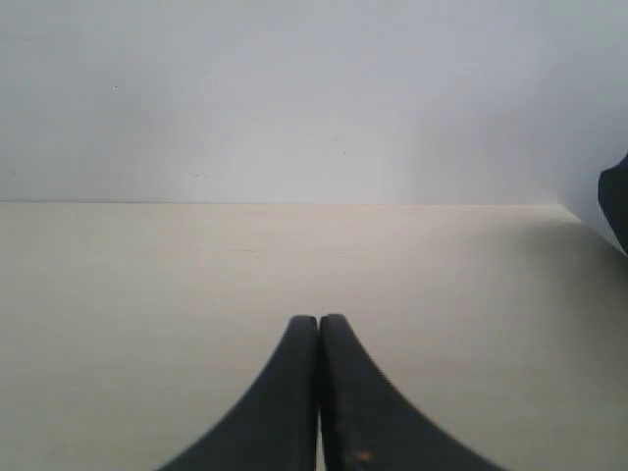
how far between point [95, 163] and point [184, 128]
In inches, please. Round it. 5 inches
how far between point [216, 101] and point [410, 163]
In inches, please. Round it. 11 inches
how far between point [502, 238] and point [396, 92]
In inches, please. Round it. 9 inches
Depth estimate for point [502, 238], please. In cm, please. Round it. 63 centimeters
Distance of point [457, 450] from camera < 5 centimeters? no
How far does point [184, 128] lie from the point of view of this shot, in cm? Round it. 65 centimeters
